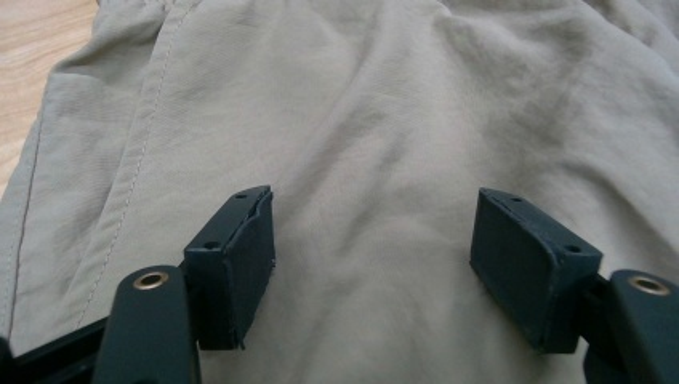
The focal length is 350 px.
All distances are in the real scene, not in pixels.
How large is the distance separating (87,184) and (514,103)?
172 millimetres

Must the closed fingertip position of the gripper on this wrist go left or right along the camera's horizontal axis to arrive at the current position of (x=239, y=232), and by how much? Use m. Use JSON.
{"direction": "left", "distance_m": 0.031}

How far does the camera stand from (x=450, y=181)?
12.3cm

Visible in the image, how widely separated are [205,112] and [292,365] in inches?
4.16

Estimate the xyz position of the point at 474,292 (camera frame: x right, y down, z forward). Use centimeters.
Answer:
(3.6, 2.6, 9.2)

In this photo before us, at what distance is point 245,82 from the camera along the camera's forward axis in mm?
154

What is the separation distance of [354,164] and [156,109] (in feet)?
0.277

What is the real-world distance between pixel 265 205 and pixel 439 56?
119 mm

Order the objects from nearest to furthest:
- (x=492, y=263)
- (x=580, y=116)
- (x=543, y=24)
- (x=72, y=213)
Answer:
(x=492, y=263)
(x=72, y=213)
(x=580, y=116)
(x=543, y=24)

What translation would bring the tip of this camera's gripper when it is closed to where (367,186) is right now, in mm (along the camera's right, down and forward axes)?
(1, -10, 15)

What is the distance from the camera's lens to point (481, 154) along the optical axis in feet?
0.443

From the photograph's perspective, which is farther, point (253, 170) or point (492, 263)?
point (253, 170)

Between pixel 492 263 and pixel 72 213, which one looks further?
pixel 72 213

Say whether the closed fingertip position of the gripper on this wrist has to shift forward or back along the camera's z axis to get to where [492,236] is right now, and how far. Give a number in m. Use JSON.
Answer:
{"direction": "back", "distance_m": 0.026}

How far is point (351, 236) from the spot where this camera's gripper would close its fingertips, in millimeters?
12

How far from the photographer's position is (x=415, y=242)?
0.106m

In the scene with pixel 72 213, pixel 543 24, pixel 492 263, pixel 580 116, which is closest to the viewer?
pixel 492 263

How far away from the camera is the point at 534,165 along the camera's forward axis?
126 millimetres

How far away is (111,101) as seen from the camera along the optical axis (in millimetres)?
145

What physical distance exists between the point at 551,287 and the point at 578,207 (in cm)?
5.6

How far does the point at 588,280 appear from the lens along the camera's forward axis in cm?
6.7

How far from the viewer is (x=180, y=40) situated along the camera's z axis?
0.517 feet

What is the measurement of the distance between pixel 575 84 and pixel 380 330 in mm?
132

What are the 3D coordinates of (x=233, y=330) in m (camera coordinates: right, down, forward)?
(-0.022, 0.028, 0.071)

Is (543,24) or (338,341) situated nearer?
(338,341)

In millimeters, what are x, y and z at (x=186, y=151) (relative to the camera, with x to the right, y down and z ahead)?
(-60, -16, 135)

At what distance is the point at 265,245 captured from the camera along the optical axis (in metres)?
0.089
